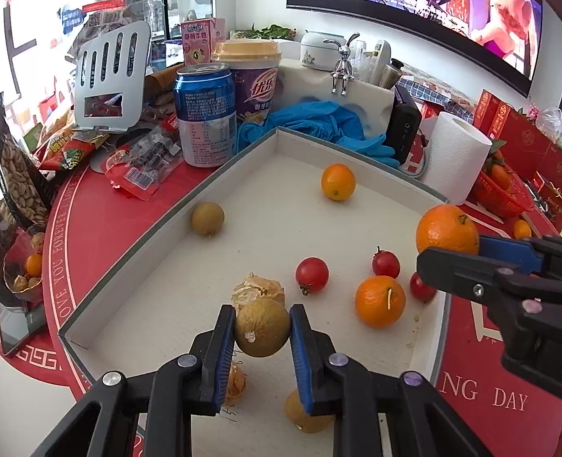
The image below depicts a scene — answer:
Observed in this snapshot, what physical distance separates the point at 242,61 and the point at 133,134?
0.197m

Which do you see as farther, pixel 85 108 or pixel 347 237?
pixel 85 108

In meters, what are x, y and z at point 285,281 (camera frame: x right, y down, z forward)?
(0.004, 0.038, 0.180)

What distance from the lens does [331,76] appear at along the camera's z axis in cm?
26.4

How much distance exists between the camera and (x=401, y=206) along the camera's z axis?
0.256 meters

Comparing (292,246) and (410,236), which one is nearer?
(292,246)

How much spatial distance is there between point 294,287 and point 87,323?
15.0cm

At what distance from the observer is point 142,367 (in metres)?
0.125

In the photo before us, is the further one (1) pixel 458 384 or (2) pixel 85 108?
(2) pixel 85 108

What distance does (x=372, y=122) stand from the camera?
0.289 metres

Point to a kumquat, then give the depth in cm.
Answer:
[337, 181], 22.6 cm

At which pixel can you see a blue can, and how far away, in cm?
(205, 115), 22.2 cm

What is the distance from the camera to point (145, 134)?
0.885ft

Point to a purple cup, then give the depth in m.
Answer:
(251, 82), 0.244 m

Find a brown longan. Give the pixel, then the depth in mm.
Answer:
(262, 327), 99 mm

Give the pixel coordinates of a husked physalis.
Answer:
(258,288)

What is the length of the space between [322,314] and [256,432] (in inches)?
3.55

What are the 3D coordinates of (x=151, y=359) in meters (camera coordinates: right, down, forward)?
(-0.082, 0.083, 0.130)

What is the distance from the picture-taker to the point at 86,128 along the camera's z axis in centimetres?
25.1

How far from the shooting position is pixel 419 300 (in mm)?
179

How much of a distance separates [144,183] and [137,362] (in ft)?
0.605

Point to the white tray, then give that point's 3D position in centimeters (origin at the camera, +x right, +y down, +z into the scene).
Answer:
(169, 232), at (-8.5, 0.2, 17.9)

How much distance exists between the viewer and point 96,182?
0.831 ft
